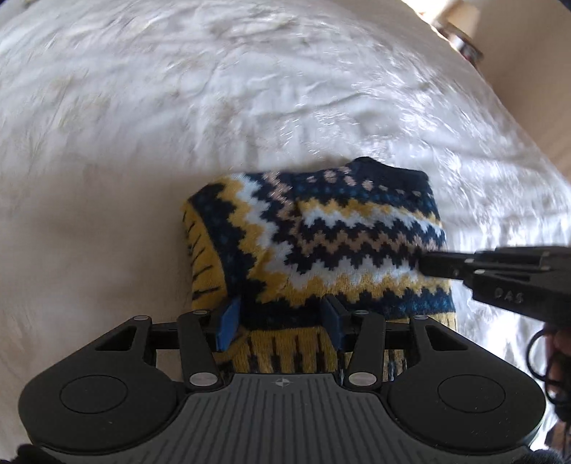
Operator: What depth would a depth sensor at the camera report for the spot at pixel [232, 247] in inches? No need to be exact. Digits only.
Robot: 6
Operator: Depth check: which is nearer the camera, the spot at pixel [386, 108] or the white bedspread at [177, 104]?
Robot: white bedspread at [177, 104]
